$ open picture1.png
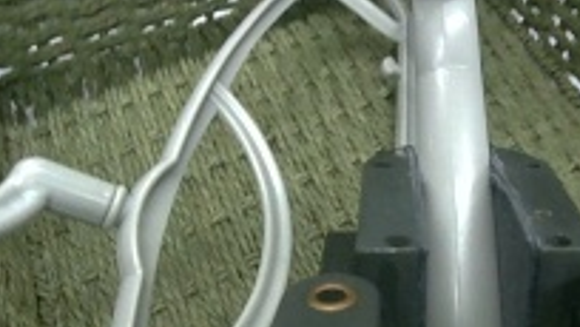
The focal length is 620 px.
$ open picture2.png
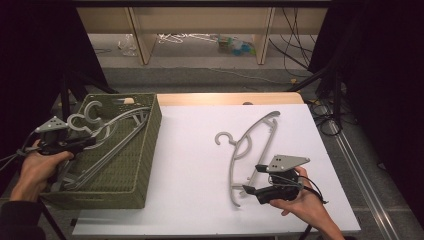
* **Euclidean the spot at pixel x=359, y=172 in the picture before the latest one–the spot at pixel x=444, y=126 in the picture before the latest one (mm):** 161
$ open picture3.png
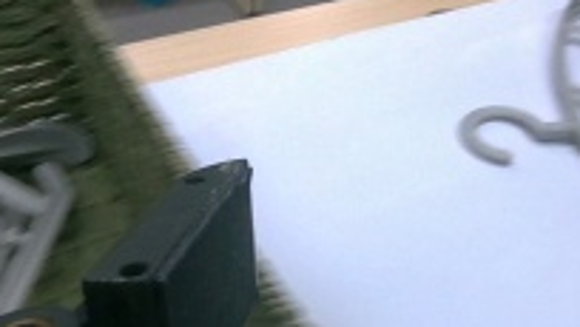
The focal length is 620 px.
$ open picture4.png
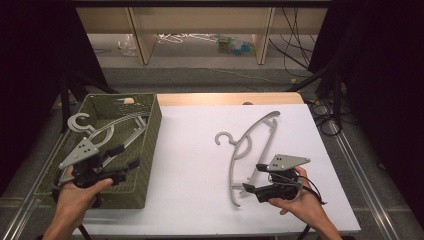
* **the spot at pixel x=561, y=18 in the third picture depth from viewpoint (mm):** 545
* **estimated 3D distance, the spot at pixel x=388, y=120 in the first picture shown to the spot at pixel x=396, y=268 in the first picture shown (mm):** 214
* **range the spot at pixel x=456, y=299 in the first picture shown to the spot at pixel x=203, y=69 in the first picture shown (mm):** 244
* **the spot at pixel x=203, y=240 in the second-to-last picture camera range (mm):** 82
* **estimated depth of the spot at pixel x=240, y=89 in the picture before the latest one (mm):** 475
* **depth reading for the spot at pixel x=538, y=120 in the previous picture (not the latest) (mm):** 438
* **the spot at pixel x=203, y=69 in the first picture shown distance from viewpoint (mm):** 315
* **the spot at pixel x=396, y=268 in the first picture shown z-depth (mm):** 77
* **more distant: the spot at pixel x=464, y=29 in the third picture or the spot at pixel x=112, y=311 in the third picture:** spot at pixel x=464, y=29 in the third picture
